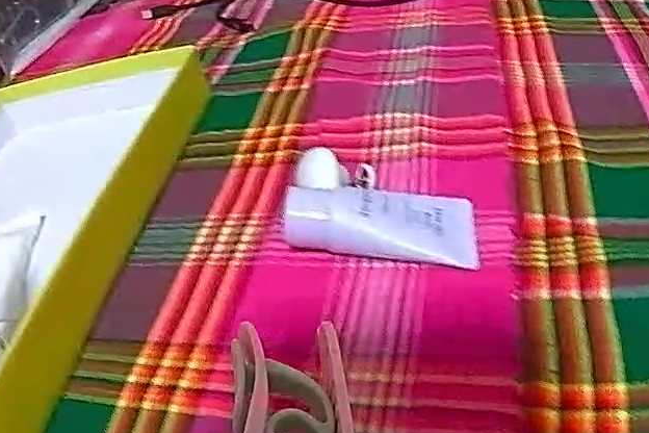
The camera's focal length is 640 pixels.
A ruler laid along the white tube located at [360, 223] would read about 0.069 metres.
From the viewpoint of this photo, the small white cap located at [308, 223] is 0.221 metres away.
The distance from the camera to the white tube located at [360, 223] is 0.218 metres.
